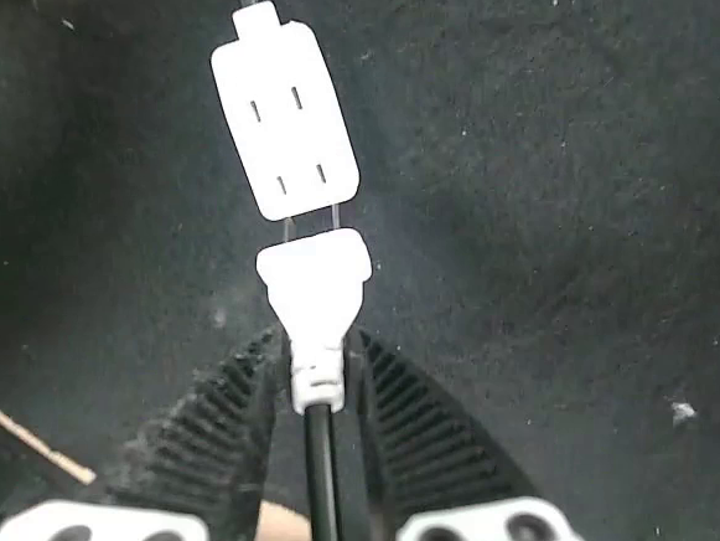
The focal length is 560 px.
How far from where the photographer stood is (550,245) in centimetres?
18.6

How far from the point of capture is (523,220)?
0.183 metres

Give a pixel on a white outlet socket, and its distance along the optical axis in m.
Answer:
[283,123], 0.150 m

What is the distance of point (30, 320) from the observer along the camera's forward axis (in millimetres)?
203

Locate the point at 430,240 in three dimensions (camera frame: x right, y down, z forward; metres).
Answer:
(0.023, -0.010, 0.186)

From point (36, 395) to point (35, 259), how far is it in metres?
0.059

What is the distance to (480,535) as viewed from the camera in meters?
0.074

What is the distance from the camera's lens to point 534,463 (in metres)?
0.227

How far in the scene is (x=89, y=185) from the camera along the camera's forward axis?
0.181 m

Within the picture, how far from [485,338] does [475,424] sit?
107mm

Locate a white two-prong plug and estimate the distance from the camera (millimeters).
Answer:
(314, 273), 122 millimeters

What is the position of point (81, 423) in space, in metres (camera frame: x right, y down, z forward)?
(-0.111, 0.061, 0.223)

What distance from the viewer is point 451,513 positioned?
79mm

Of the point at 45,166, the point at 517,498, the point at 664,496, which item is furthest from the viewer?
the point at 664,496

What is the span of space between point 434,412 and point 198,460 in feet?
0.134

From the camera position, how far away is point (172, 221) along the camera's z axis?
18.5 cm

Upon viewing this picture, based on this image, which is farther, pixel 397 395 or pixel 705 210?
pixel 705 210

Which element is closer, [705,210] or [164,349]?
[705,210]

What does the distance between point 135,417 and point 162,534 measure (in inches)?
6.38
